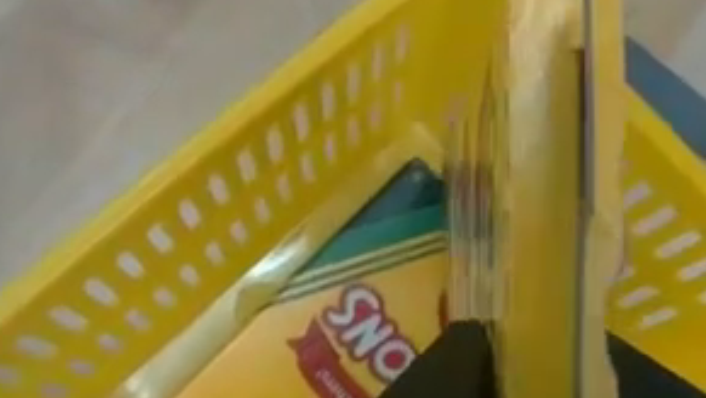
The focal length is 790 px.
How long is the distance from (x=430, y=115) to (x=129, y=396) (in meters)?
0.094

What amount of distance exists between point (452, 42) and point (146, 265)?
0.077 meters

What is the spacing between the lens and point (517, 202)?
3.11 inches

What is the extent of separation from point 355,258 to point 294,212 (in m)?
0.017

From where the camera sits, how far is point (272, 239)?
7.13 inches

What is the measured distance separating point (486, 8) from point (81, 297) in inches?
3.68

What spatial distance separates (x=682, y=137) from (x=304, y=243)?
108 mm

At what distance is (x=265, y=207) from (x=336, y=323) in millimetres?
31

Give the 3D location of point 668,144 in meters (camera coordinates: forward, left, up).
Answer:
(0.146, -0.061, 0.011)

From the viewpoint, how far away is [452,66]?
0.176m

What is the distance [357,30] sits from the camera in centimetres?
14.8

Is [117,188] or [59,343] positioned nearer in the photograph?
[59,343]

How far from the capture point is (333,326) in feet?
0.581

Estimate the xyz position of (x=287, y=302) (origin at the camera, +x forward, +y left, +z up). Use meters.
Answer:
(0.178, 0.014, -0.023)

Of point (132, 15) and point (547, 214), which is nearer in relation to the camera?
point (547, 214)

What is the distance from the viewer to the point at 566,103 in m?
0.079

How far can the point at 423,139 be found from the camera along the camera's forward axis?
0.194m

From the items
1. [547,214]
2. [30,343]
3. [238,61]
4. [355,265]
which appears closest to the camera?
[547,214]

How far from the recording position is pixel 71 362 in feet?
0.514

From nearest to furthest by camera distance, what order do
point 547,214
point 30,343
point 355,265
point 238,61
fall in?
1. point 547,214
2. point 30,343
3. point 355,265
4. point 238,61

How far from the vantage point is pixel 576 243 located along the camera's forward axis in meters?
0.076

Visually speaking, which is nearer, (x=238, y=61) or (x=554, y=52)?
(x=554, y=52)

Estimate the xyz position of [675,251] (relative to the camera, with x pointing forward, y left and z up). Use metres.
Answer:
(0.158, -0.068, -0.011)
